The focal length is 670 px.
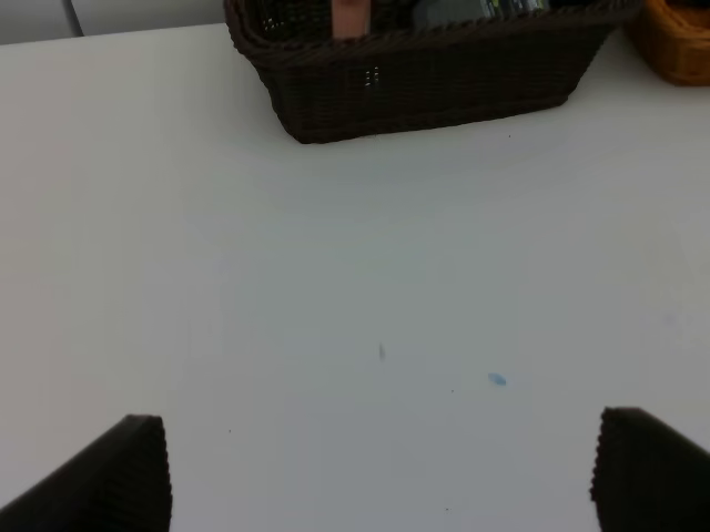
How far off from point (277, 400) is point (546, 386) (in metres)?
0.159

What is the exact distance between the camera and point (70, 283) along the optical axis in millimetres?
450

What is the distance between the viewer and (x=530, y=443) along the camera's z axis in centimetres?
38.0

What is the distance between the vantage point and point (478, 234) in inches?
18.59

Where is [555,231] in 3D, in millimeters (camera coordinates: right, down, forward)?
(136, -28, 474)

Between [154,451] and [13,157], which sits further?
[13,157]

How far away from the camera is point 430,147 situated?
52.6 centimetres

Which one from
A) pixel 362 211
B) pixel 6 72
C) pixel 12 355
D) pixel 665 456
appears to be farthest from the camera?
pixel 6 72

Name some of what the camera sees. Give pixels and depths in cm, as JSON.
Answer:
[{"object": "dark basket", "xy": [433, 83], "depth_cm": 49.6}]

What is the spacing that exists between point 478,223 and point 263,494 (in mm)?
236

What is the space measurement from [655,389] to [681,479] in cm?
33.5

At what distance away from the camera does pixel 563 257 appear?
0.460 meters

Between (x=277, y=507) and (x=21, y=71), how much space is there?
45.0 centimetres

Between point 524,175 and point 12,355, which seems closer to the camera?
point 12,355

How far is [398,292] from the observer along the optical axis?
1.454 ft

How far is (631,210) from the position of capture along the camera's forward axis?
1.592 ft

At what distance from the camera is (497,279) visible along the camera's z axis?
1.473 ft

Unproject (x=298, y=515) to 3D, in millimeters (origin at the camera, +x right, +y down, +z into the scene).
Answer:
(-33, 129, 357)
